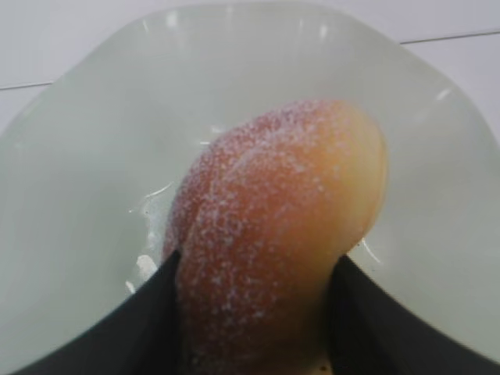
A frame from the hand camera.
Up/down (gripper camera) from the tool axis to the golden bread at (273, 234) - Up.
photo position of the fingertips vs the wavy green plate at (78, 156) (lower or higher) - Lower.
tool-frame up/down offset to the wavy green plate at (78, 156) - 2.0 centimeters up.
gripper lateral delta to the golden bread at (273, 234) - 0.3 centimeters to the right.
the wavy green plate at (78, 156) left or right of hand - Left.
